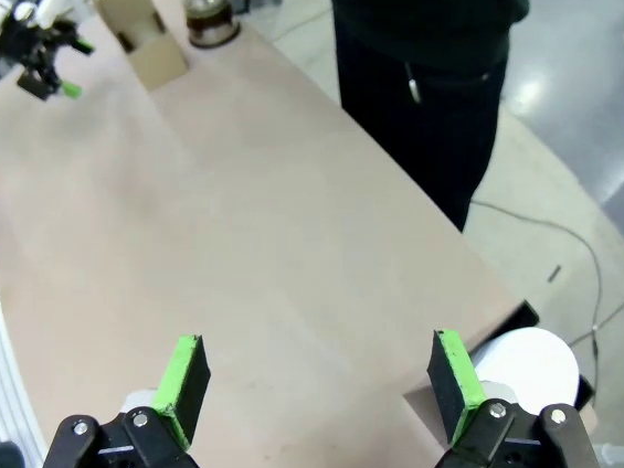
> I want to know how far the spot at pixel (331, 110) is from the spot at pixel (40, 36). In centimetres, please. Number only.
45.6
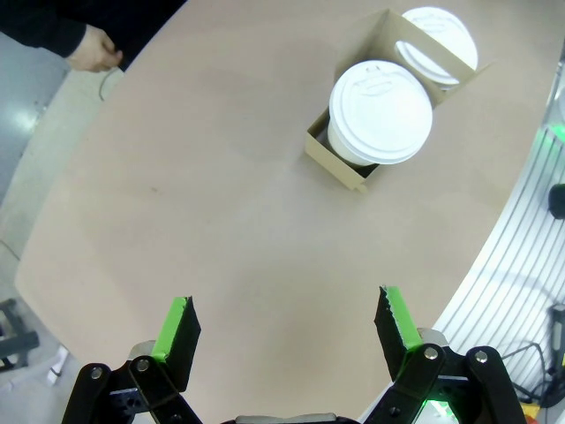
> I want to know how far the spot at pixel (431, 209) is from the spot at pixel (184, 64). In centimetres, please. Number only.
41.8
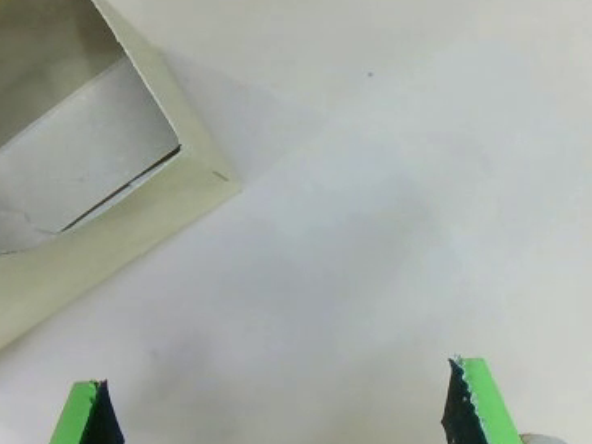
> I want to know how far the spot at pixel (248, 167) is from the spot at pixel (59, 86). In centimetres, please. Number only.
9.3
